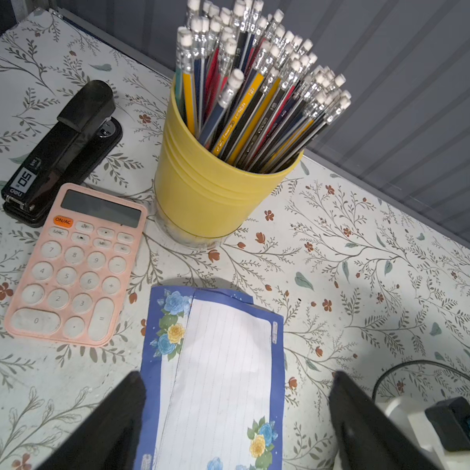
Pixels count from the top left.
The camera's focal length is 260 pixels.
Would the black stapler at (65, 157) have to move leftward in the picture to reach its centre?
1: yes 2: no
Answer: 2: no
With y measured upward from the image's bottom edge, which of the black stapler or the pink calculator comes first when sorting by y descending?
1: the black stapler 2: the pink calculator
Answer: 1: the black stapler
